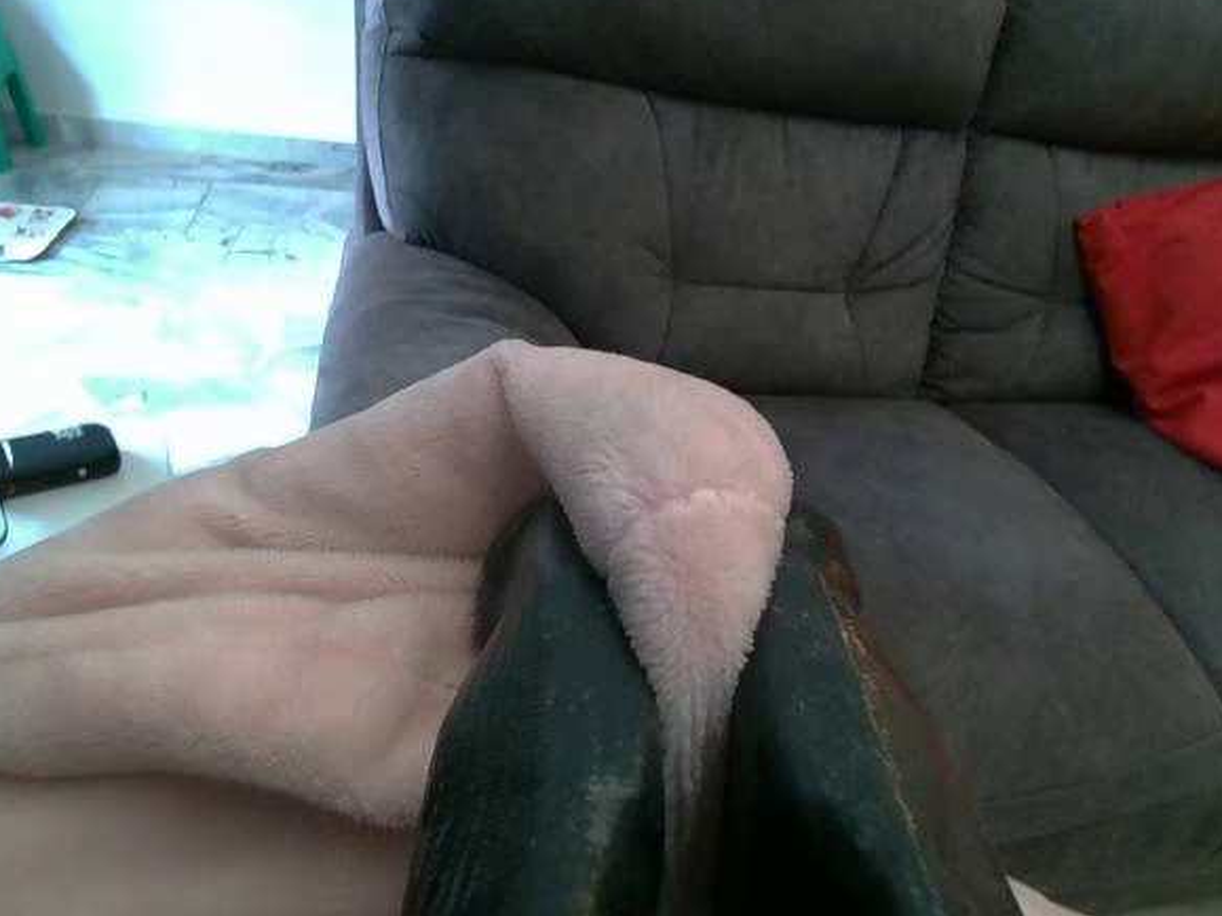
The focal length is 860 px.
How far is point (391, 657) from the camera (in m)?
0.10
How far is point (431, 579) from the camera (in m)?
0.11
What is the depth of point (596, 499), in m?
0.07
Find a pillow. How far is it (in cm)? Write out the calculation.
Pixel: (1172, 258)
Edge pixels: (1171, 191), (1171, 440)
Size in the image = 440 - 191 = 249 px
True size ≈ 30.9 cm
Depth = focal length · true size / size in the image = 860 · 30.9 / 249 = 106.7 cm
